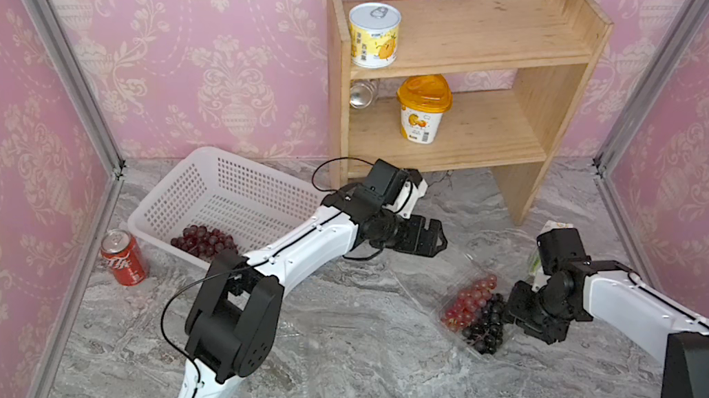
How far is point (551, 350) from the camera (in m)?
0.931
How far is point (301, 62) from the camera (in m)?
1.048
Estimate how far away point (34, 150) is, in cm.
95.0
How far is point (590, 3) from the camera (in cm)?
78.0
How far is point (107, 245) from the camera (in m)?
0.945
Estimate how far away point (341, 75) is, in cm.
75.7
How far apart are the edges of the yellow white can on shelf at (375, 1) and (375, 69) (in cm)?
9.8
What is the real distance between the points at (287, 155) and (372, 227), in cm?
56.0
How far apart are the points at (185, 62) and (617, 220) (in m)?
1.009
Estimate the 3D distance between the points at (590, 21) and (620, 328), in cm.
45.7
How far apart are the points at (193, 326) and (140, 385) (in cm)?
37.7
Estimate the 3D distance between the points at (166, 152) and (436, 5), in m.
0.733
